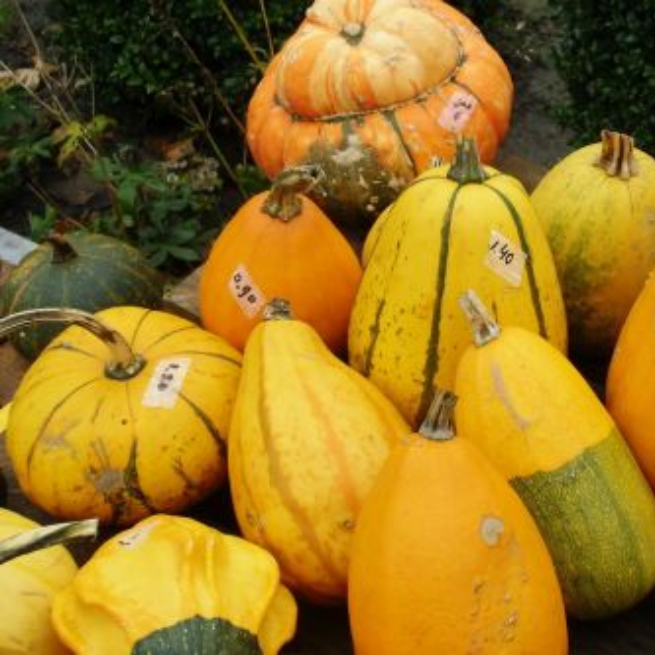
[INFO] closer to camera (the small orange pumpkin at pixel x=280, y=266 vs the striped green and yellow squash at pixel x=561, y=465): the striped green and yellow squash
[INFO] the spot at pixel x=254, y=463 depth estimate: 73.2 centimeters
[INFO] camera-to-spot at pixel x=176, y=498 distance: 79.3 centimeters
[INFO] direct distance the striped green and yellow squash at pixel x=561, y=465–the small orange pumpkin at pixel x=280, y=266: 19.8 centimeters
